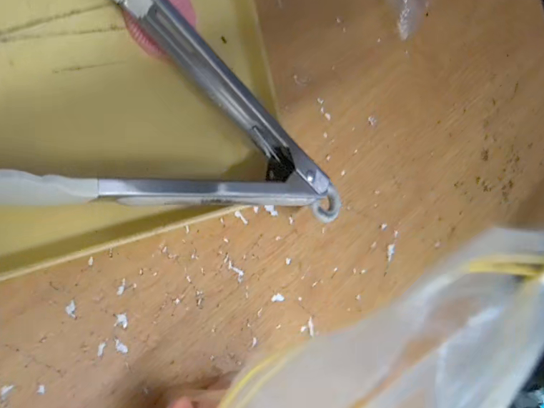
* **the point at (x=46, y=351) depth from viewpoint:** 0.189 meters
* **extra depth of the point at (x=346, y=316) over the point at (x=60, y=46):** 0.117 meters
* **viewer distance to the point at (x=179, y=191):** 0.222 meters
